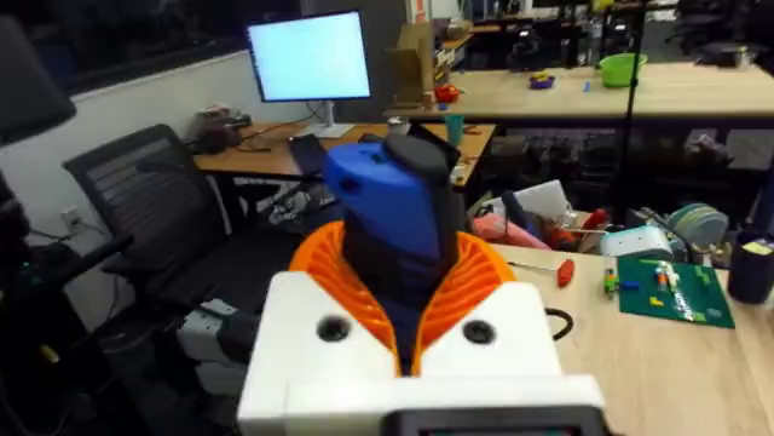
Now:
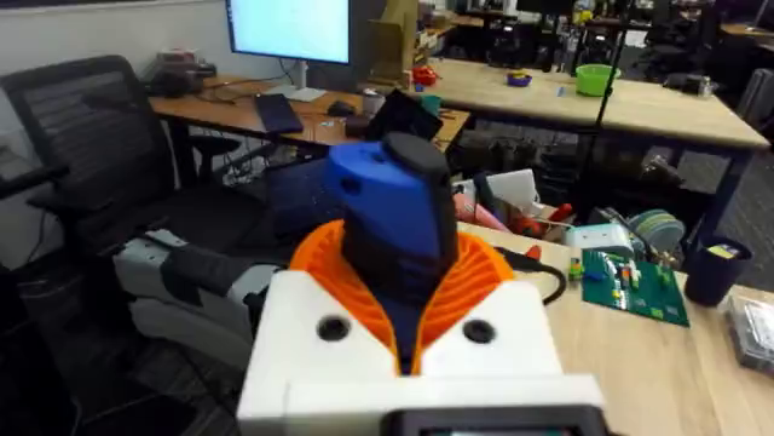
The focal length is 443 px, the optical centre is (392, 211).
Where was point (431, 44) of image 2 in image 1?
[449, 60]
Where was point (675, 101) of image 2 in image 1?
[711, 78]
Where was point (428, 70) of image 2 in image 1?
[450, 88]
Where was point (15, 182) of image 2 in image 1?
[89, 257]
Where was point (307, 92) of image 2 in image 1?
[336, 129]
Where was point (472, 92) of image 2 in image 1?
[496, 102]
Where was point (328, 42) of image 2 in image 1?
[348, 80]
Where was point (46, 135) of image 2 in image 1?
[110, 205]
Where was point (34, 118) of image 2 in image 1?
[98, 192]
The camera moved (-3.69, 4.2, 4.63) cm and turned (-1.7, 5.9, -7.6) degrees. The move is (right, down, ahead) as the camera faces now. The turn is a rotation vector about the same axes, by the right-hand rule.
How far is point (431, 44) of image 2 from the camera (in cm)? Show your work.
In image 1: (449, 60)
Lens distortion: small
Without the rotation = (449, 60) rotated by (1.7, -5.9, 7.6) degrees = (424, 53)
Shift in y = 53 - 44 = 9 px, too small to triangulate
Depth by eye ≈ 287.9 cm
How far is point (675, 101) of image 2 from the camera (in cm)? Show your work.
In image 1: (711, 78)
Lens distortion: small
Without the rotation = (711, 78) rotated by (1.7, -5.9, 7.6) degrees = (663, 111)
Shift in x = 663 - 675 = -12 px
Pixels from centre = 663 - 392 = 271 px
Depth = (focal length × move right - pixels from centre × move ahead) / shift = (443 × (-3.69) - 271 × 4.63) / (-12) = (-1634.67 - 1254.73) / (-12) = -2889.4 / (-12) = 240.8 cm
